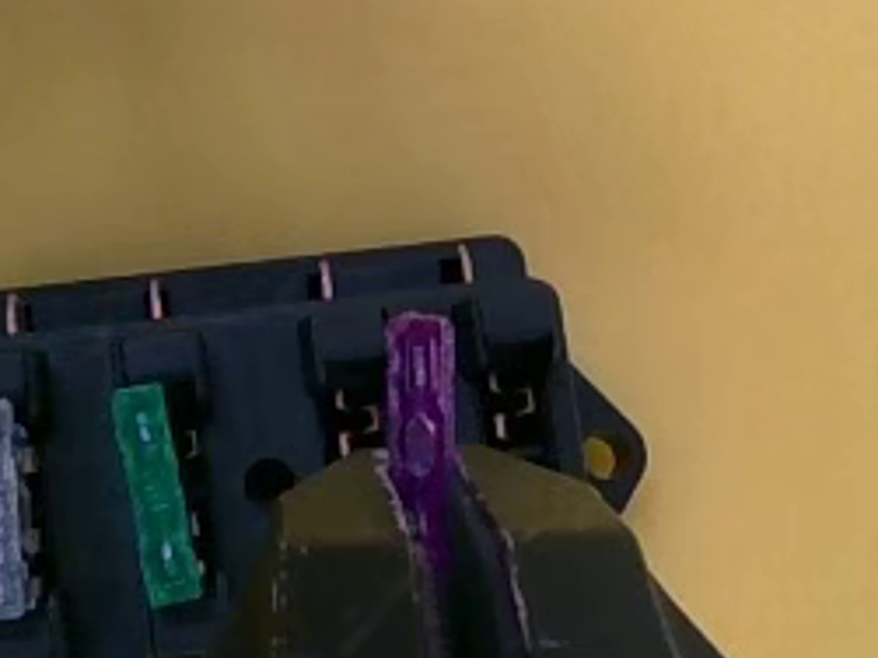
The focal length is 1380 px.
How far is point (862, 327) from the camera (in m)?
0.156
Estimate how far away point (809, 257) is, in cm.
15.7
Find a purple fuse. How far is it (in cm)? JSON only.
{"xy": [418, 432], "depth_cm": 9.4}
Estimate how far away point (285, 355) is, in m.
0.140
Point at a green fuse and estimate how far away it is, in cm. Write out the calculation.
Pixel: (138, 407)
Opposite edges: (133, 386), (178, 602)
Size in the image = √((178 - 133)² + (602 - 386)²) = 221 px
Physical size ≈ 2.1 cm
Depth = focal length · physical size / size in the image = 1380 · 2.1 / 221 = 13.1 cm
